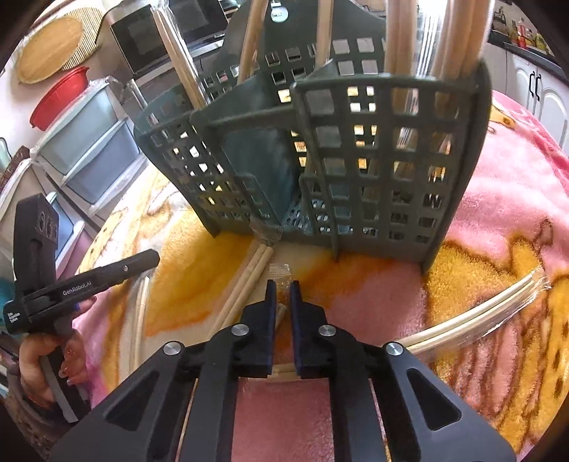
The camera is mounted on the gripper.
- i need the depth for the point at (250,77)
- Approx. 106 millimetres.
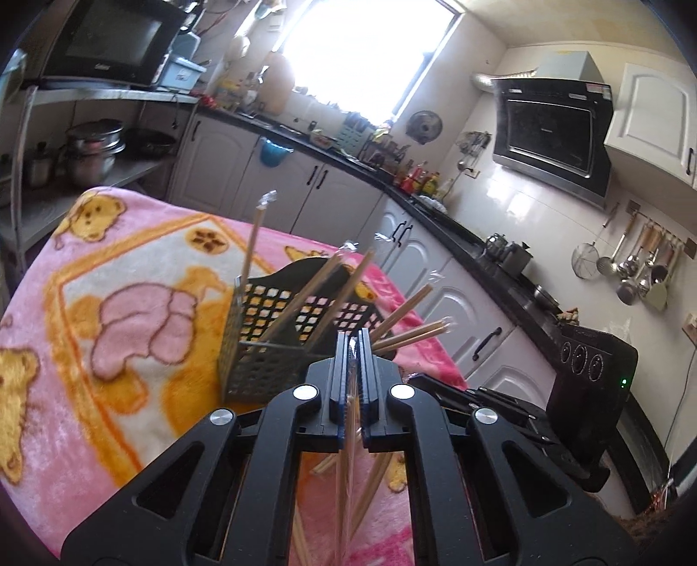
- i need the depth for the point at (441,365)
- Approx. 506 millimetres.
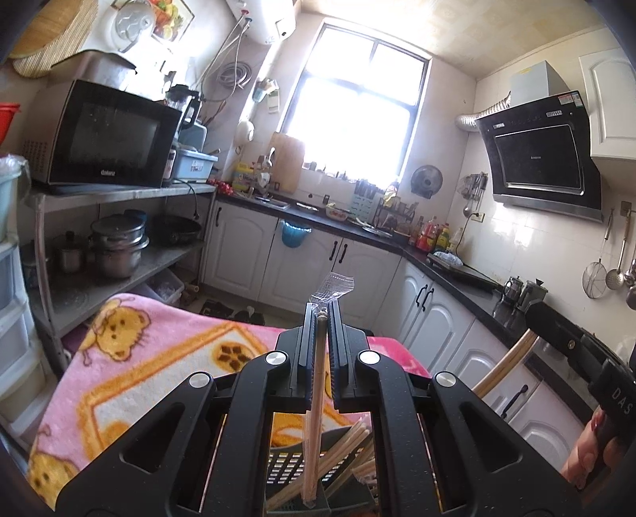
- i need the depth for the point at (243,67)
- Approx. 1320 millimetres.
